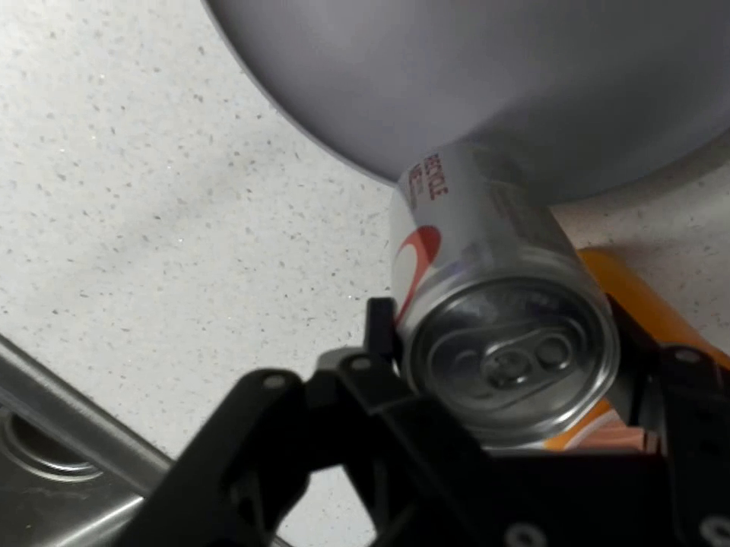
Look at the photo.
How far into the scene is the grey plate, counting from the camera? Approx. 23.8 cm
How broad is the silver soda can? Approx. 5.3 cm
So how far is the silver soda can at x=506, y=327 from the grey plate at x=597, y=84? Approx. 14.8 cm
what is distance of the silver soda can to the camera Approx. 13.9 cm
